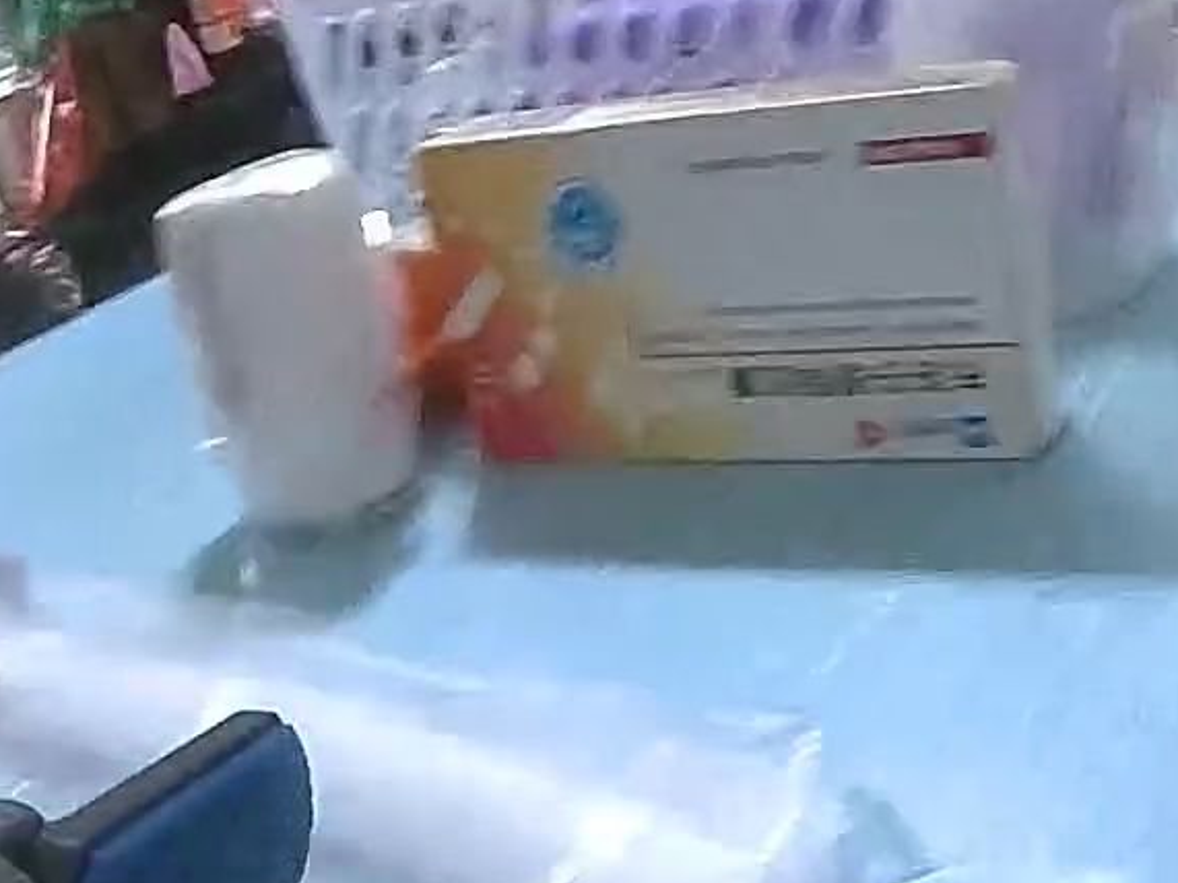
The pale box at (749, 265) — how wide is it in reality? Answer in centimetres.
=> I'd put it at 7.2 cm.
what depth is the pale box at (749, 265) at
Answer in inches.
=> 11.3 in or so.
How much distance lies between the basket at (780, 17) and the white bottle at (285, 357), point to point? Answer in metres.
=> Best guess: 0.129 m.
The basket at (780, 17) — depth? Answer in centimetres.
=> Depth: 33.2 cm.
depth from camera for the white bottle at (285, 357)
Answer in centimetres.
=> The depth is 29.4 cm.
